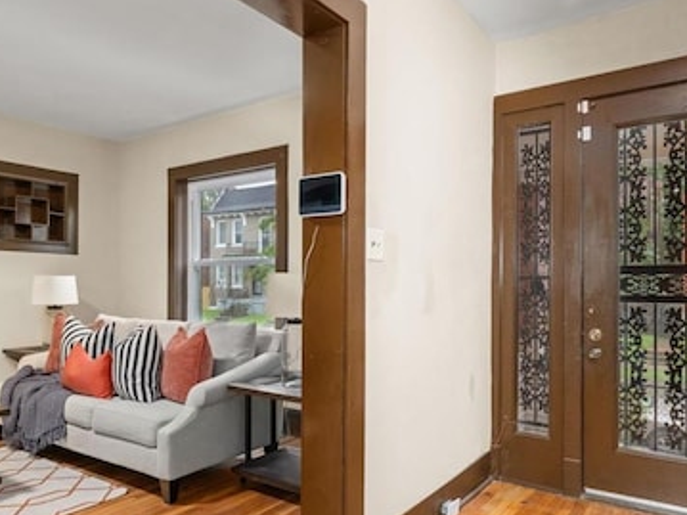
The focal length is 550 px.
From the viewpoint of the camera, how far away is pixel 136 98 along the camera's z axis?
4523mm

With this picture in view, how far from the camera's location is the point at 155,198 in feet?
18.1

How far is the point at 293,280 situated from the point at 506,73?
2219mm

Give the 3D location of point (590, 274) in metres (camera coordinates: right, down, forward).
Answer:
(1.30, 0.10, 2.89)

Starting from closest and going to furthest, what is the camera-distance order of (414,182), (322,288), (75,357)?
(322,288), (414,182), (75,357)

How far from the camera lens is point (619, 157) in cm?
287

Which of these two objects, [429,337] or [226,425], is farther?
[226,425]

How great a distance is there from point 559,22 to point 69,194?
457cm

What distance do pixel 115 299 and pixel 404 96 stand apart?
449 centimetres

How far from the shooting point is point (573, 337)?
2.93 meters

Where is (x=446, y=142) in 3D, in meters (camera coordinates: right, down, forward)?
(0.50, -0.56, 2.72)

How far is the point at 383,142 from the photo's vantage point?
2.23 m

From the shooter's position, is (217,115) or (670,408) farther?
(217,115)

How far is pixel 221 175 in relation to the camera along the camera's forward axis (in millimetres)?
5032

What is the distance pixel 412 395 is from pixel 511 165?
4.99 feet

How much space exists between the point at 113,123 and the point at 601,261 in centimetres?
442

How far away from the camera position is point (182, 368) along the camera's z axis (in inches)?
130

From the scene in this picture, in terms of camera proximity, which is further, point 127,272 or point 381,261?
point 127,272

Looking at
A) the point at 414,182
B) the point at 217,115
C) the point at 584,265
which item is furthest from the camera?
the point at 217,115

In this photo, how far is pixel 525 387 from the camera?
3119 mm

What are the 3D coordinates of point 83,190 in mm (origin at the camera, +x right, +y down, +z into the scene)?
(-2617, -662, 5528)

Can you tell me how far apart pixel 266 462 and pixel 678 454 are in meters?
2.17

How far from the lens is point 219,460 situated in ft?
10.2
